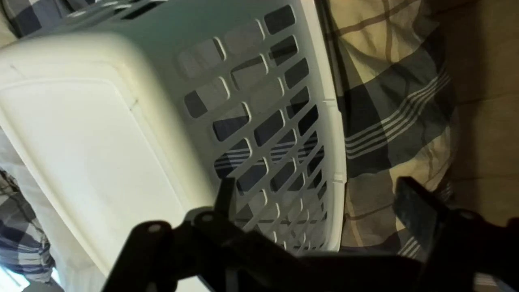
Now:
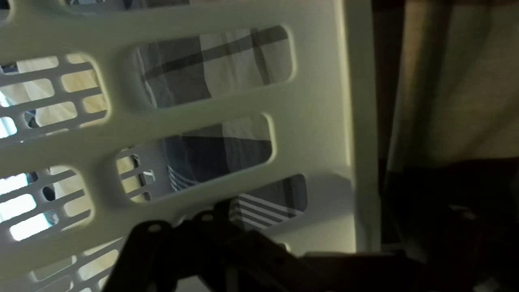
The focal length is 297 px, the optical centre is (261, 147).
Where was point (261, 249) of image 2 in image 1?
on the gripper
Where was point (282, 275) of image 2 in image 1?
on the gripper
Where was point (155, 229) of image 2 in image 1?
on the gripper
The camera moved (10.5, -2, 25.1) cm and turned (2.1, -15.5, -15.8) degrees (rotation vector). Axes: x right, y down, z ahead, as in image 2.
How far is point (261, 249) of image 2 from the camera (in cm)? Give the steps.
Same point in image 1: it moves with the camera, so can't triangulate
Depth ≈ 8.9 cm
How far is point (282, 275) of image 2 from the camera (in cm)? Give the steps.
Same point in image 1: it moves with the camera, so can't triangulate
Depth ≈ 7.8 cm
